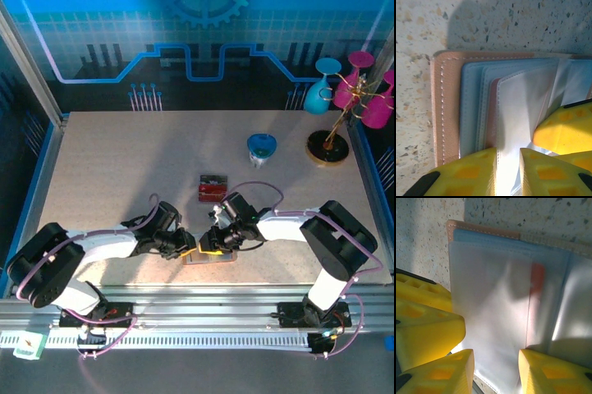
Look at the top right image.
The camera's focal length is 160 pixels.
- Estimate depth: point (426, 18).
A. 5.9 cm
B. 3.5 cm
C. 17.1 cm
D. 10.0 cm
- A
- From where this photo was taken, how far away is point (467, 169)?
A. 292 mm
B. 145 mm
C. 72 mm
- C
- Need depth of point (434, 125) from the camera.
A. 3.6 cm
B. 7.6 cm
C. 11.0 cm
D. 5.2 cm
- B
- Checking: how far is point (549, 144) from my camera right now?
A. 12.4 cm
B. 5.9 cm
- A
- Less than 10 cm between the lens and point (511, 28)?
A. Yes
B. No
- A
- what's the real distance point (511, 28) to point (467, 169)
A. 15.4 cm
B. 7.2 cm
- B
